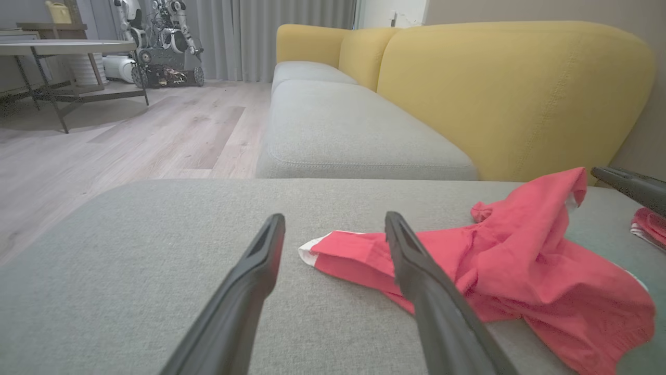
Prompt: The low table near (63, 49) is it farther from camera than the garment near (520, 260)? True or false?
Response: true

Prompt: The spot at (125, 162) is it farther from camera than the spot at (317, 359)? True or false?
Response: true

Prompt: The spot at (585, 328) is it farther from camera than the spot at (269, 175)? True or false?
Response: false

Prompt: The spot at (68, 171) is it farther from camera than the spot at (92, 54)? True or false?
Response: false

Prompt: Depth of the spot at (588, 67) from the viewer? Tell me briefly.
Response: Along the camera's viewing axis, the spot at (588, 67) is 19.3 in out.

